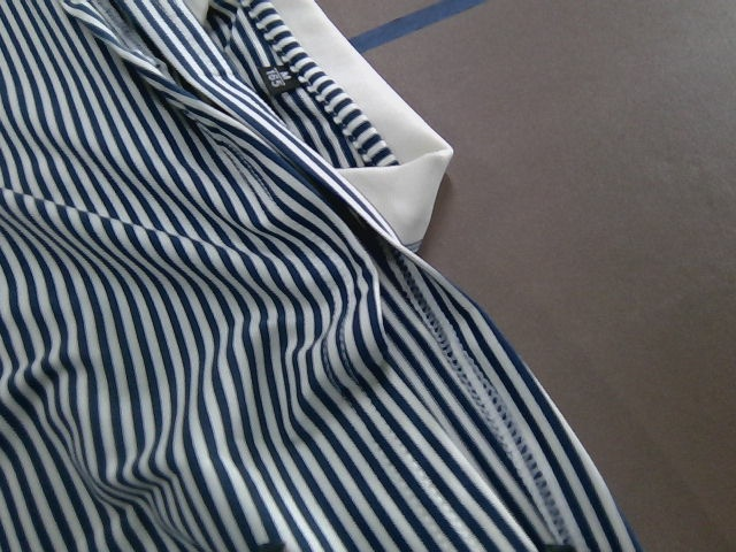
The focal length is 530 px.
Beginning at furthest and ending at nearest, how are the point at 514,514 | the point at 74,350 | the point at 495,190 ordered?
the point at 495,190, the point at 74,350, the point at 514,514

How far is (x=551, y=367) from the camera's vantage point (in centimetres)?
18.5

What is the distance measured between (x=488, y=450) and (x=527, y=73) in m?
0.158

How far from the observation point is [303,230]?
18.8cm

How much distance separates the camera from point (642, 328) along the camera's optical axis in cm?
18.8

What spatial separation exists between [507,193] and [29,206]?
0.178 meters

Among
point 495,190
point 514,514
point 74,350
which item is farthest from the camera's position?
point 495,190

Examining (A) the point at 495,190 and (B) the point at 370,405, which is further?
(A) the point at 495,190

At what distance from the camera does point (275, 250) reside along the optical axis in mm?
196

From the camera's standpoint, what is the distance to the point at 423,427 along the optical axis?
16.7 centimetres

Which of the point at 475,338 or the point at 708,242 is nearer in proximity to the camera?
the point at 475,338

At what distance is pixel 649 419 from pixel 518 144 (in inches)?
4.48

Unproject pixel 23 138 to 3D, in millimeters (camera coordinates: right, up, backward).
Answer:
(-142, 56, -218)

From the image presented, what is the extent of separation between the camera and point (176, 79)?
0.708ft

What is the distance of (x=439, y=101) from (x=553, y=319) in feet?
0.337

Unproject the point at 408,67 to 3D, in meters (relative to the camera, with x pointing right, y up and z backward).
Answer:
(0.017, 0.091, -0.233)

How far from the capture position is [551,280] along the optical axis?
0.643ft

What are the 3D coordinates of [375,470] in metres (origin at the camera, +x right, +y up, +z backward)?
(0.002, -0.060, -0.163)

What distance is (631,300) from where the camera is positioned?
0.192 m

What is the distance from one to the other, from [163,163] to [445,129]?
0.113m

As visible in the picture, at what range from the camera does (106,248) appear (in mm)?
190
